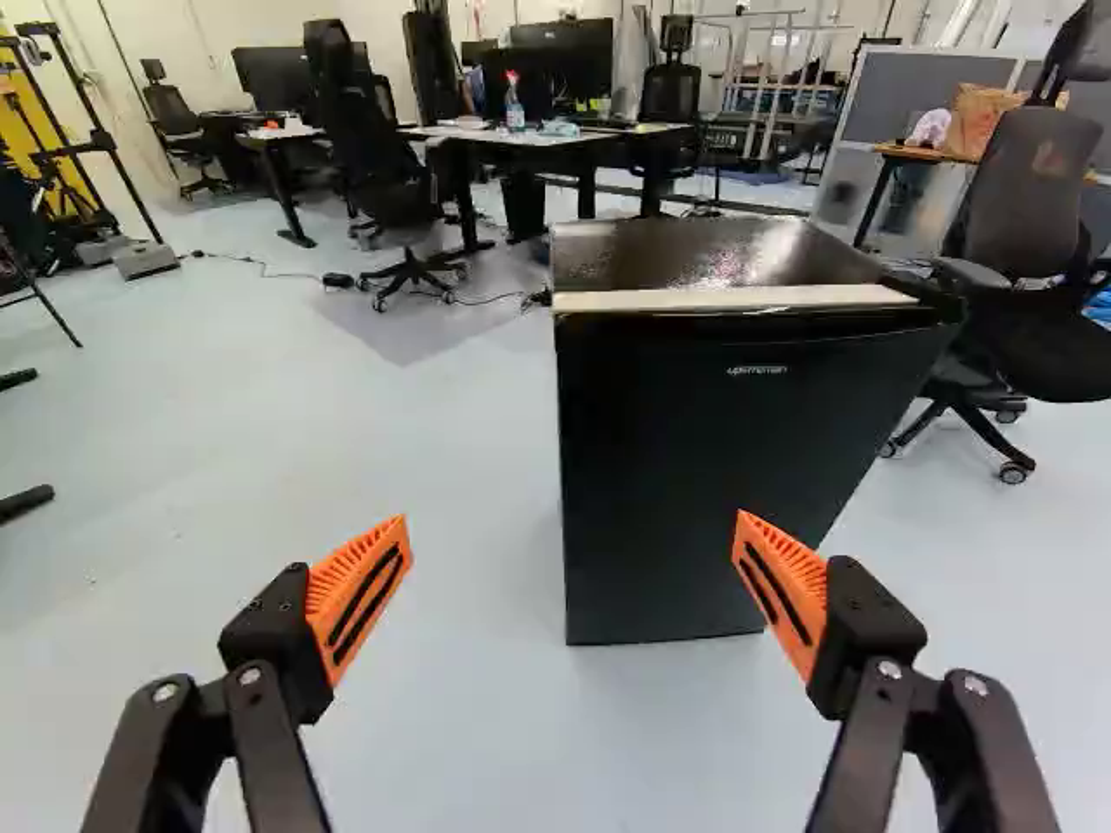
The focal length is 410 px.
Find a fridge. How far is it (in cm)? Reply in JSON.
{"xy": [712, 495], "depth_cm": 62.7}
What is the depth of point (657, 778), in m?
0.759
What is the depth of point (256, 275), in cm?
279.0
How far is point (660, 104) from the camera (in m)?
2.237
